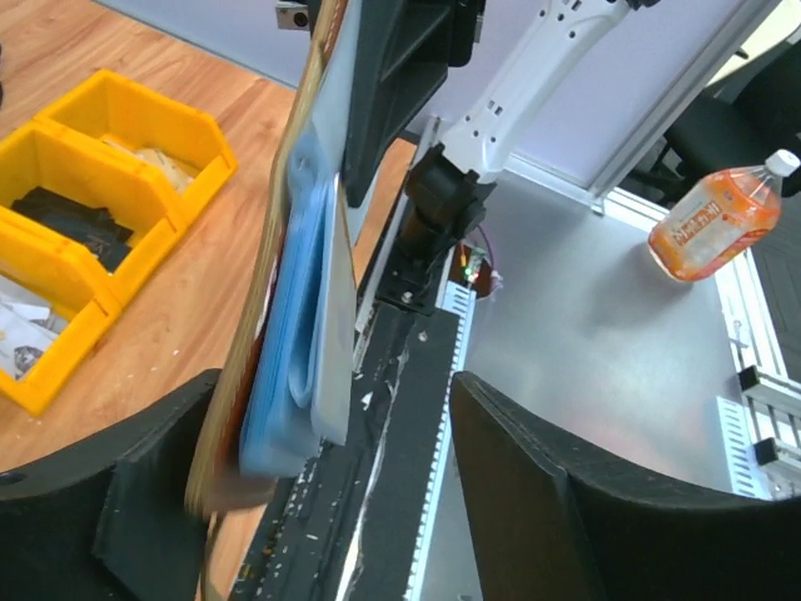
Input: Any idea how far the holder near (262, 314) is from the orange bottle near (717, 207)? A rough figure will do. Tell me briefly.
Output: My estimate is 80 centimeters.
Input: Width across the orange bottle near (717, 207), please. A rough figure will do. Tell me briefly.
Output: The orange bottle near (717, 207): about 11 centimeters.
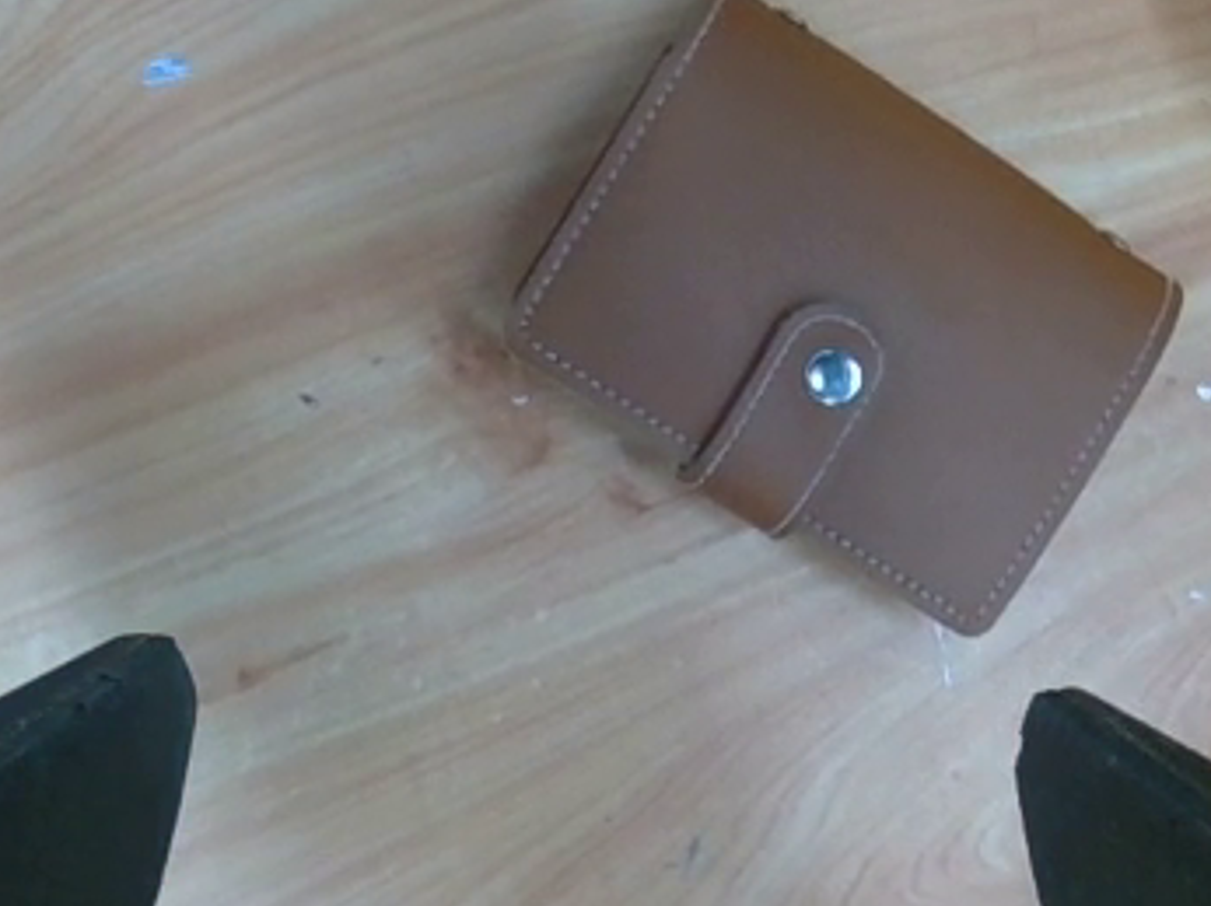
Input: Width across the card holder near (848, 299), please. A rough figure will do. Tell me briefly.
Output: The card holder near (848, 299): about 11 centimeters.
